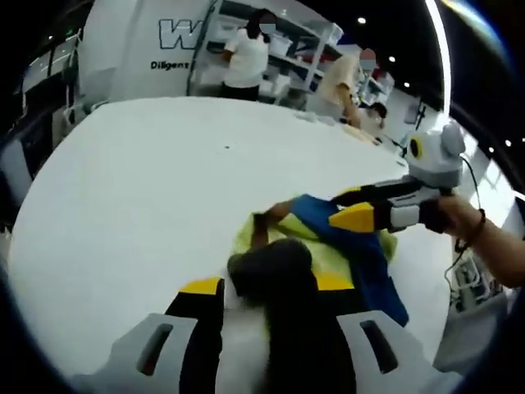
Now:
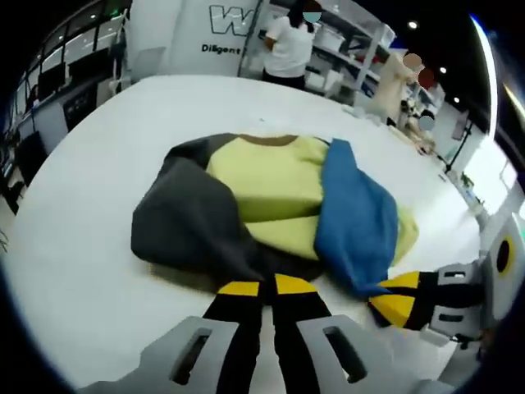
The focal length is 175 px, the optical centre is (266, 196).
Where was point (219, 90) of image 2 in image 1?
[176, 115]
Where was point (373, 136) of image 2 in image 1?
[330, 139]
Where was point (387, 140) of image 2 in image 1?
[341, 139]
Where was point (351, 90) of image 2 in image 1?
[300, 92]
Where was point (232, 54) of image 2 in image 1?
[181, 69]
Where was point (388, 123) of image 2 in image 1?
[341, 121]
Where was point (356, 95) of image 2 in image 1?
[307, 99]
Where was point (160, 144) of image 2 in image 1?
[135, 190]
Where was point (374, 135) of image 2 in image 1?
[328, 136]
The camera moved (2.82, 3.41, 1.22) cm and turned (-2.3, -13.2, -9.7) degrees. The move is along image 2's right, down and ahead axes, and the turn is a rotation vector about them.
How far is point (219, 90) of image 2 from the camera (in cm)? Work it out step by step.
Same point in image 1: (176, 115)
Lens distortion: too large to triangulate
Depth by eye ≈ 47.3 cm
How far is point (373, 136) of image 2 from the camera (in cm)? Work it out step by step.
Same point in image 1: (330, 139)
Lens distortion: too large to triangulate
Depth by eye ≈ 58.8 cm
